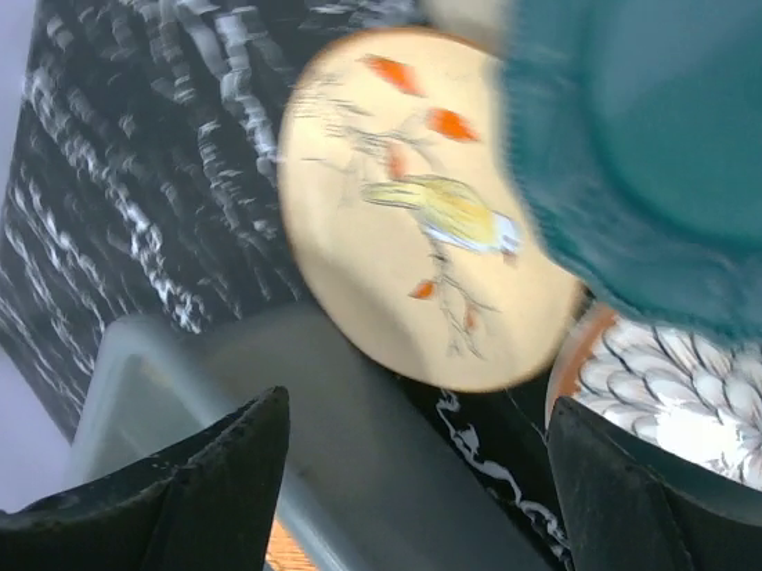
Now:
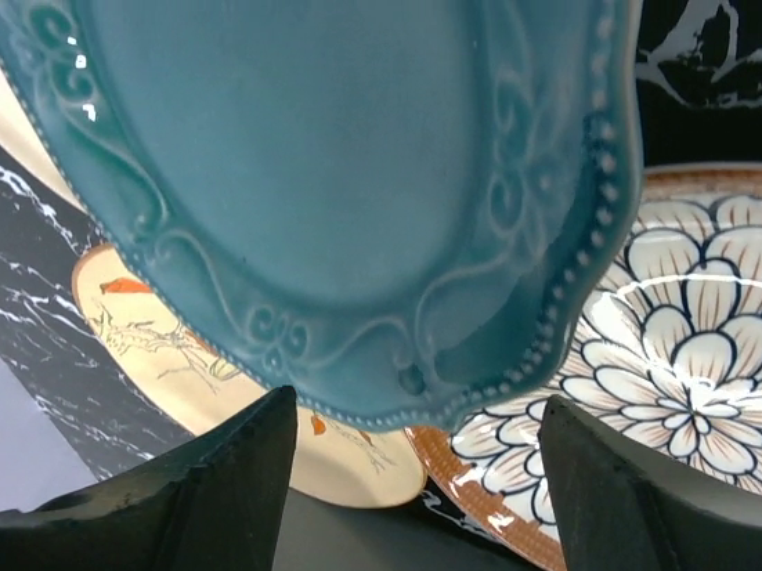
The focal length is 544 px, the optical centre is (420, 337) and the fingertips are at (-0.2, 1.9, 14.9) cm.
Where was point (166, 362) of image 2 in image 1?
[325, 152]
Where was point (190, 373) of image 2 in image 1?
[337, 175]
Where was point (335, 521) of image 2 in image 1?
[354, 361]
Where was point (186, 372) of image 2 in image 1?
[334, 172]
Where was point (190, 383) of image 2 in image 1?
[328, 183]
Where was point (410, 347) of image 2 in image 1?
[730, 282]
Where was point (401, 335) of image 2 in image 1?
[726, 272]
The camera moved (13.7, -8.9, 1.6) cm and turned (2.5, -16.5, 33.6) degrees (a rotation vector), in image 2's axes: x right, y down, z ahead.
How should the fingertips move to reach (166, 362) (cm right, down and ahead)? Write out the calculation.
In image 1: (325, 152)
Lens distortion: small
Without the rotation = (325, 152) rotated by (-2.5, 16.5, -33.6) degrees = (398, 218)
Disparity in x = 398 - 166 = 232 px
Pixels from centre = 398 - 420 = -22 px
Depth = (focal length · move right - pixels from centre · move ahead) / disparity = (544 · 13.7 - (-22) · 1.6) / 232 = (7452.8 - (-35.2)) / 232 = 7488 / 232 = 32.3 cm
Right of the camera = (x - centre x) · depth / focal length = (166 - 420) · 32.3 / 544 = -15.1 cm
Down from the camera = (y - centre y) · depth / focal length = (362 - 337) · 32.3 / 544 = 1.5 cm
From the fingertips = (right, down, depth) - fingertips = (-15.1, 1.5, 32.3) - (-0.2, 1.9, 14.9) = (-14.9, -0.4, 17.4) cm
Between the fingers? no
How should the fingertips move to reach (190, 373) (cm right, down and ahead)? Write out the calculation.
In image 1: (337, 175)
Lens distortion: small
Without the rotation = (337, 175) rotated by (-2.5, 16.5, -33.6) degrees = (419, 229)
Disparity in x = 419 - 190 = 229 px
Pixels from centre = 419 - 420 = -1 px
Depth = (focal length · move right - pixels from centre · move ahead) / disparity = (544 · 13.7 - (-1) · 1.6) / 229 = (7452.8 - (-1.6)) / 229 = 7454.4 / 229 = 32.6 cm
Right of the camera ≈ -13.9 cm
Down from the camera ≈ 2.2 cm
From the fingertips = (right, down, depth) - fingertips = (-13.9, 2.2, 32.6) - (-0.2, 1.9, 14.9) = (-13.7, 0.3, 17.7) cm
Between the fingers? no
